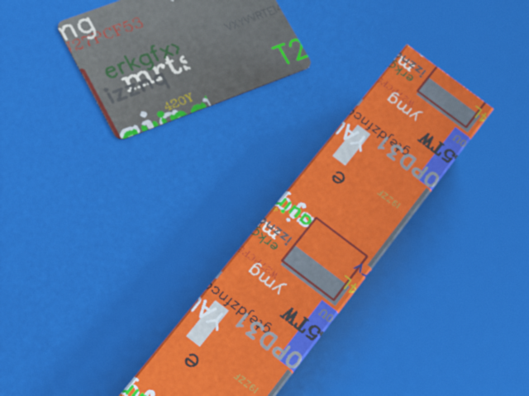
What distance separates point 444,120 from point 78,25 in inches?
5.71

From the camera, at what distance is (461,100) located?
23.71 inches

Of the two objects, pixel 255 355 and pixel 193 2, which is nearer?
pixel 255 355

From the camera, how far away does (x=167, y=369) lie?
0.535 m

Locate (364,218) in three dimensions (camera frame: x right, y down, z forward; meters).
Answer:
(0.035, 0.007, 0.574)

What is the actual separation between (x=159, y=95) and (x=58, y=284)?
0.284ft

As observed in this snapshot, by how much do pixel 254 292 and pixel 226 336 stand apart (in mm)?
19

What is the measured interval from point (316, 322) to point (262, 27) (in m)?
0.144

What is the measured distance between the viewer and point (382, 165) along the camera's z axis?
584 mm

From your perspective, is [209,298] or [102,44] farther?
[102,44]

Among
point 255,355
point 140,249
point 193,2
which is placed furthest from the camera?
point 193,2

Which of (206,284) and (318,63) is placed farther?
(318,63)

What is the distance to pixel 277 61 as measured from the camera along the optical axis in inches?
25.26

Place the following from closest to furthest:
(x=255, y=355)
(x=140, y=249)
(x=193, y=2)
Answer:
1. (x=255, y=355)
2. (x=140, y=249)
3. (x=193, y=2)

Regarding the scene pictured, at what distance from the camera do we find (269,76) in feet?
2.094

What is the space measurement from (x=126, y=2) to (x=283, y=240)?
0.131 metres

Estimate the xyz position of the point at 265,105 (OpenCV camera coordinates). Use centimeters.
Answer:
(0.0, -3.6, 63.4)

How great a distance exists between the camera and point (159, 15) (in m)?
0.638

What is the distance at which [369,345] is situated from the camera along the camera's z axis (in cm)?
60.2

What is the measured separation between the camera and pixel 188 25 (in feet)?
2.098

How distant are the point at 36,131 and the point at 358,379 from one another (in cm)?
14.9

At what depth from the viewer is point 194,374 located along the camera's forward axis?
537 millimetres

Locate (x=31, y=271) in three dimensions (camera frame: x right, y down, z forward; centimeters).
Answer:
(-8.3, 2.6, 58.5)
